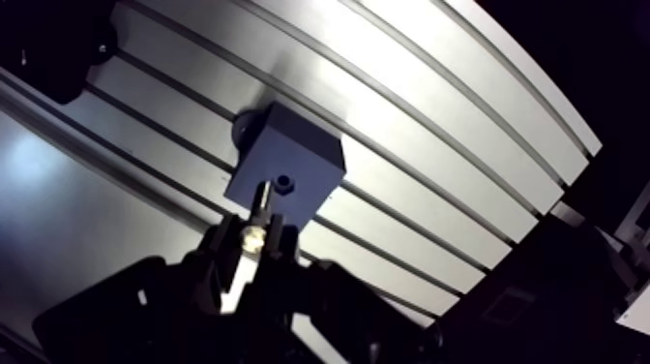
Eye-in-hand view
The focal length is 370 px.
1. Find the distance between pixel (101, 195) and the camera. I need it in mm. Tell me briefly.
Maybe 366 mm.
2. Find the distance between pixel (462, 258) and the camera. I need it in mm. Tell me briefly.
Maybe 434 mm.
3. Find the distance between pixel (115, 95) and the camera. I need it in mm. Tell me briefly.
Maybe 324 mm.
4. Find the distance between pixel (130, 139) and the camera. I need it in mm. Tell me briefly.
Maybe 349 mm.
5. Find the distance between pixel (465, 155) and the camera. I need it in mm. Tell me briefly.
Maybe 372 mm.
